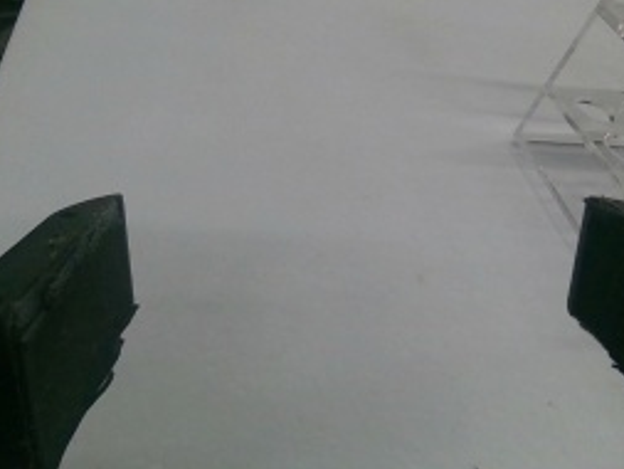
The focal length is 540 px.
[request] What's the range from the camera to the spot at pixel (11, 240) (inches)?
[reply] 6.4 inches.
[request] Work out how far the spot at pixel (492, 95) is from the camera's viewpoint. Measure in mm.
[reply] 280 millimeters.
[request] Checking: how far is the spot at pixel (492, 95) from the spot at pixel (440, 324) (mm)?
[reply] 154 millimeters.
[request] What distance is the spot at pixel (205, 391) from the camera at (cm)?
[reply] 14.6 centimeters.
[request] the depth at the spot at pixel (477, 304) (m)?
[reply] 0.188 meters.
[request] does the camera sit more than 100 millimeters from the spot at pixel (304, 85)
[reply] Yes.
